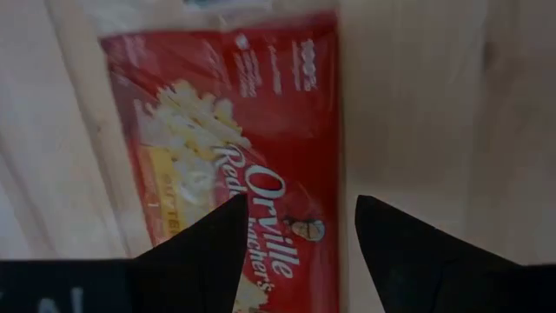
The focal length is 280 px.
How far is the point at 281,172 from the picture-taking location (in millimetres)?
112

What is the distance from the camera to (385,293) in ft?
0.27

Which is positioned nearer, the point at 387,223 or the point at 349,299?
the point at 387,223

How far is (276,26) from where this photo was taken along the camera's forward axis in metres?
0.10

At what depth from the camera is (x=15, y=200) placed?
161mm

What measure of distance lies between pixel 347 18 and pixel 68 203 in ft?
0.56

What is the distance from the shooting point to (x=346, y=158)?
110 millimetres

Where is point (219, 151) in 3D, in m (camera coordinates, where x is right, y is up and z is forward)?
(-0.025, 0.003, 0.116)

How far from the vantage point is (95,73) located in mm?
124

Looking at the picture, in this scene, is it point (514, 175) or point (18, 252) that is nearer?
point (514, 175)

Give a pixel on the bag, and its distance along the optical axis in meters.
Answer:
(234, 149), 0.114 meters

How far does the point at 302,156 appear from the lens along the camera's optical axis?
10.9 centimetres

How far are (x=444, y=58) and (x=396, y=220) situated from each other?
0.182ft

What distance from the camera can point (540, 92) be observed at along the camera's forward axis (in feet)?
0.29

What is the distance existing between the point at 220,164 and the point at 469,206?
0.10 metres

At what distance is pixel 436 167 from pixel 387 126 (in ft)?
0.08

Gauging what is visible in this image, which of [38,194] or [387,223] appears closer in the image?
[387,223]

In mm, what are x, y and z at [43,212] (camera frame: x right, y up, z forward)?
(-137, -31, 161)
